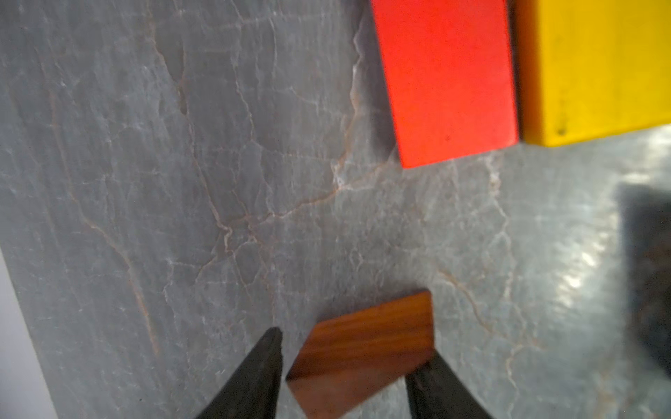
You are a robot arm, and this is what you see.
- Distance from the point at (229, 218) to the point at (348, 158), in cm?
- Straight line: 7.0 cm.
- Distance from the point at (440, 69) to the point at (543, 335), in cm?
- Straight line: 9.5 cm.
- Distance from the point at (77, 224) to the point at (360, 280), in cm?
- Straight line: 20.6 cm.
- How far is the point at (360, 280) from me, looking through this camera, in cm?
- 10.4 cm or so.
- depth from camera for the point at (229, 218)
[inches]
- 4.7 in from the camera.
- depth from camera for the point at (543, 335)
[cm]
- Somewhere near 8.6 cm.
